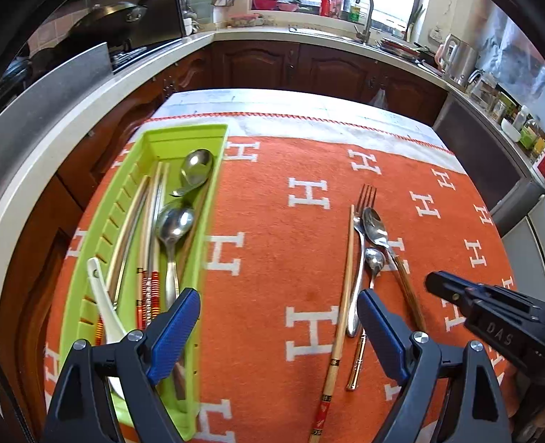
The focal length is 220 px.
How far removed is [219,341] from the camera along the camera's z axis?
0.497 ft

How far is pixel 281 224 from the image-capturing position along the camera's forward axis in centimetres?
21.9

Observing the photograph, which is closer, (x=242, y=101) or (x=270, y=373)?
(x=270, y=373)

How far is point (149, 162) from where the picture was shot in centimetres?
25.1

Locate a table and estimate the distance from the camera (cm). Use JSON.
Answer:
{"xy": [277, 97], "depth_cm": 40.4}

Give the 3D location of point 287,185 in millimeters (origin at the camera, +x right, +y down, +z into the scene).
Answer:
(17, -42, 250)

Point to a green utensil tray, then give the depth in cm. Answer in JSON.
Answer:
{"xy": [148, 140], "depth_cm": 24.2}

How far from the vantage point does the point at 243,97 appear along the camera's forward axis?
1.313 feet

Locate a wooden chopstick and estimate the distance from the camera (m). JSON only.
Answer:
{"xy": [346, 286], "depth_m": 0.182}

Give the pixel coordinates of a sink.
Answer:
(327,34)

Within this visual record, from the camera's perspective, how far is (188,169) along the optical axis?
236 millimetres

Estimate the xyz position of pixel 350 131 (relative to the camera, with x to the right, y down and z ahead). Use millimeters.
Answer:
(132, -156, 338)

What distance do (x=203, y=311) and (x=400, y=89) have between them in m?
1.11

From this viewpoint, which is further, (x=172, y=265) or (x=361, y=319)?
(x=172, y=265)

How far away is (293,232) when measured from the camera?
214 mm

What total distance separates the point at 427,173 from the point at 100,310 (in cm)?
47.1

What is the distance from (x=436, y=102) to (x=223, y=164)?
1.12 metres

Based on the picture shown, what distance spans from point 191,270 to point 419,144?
18.15 inches

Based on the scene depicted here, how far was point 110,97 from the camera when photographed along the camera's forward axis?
9.88 inches

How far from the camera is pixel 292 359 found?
0.480 feet

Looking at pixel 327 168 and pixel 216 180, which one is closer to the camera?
pixel 216 180

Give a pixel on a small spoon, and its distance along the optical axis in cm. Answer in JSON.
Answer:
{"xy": [374, 261], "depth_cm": 19.6}
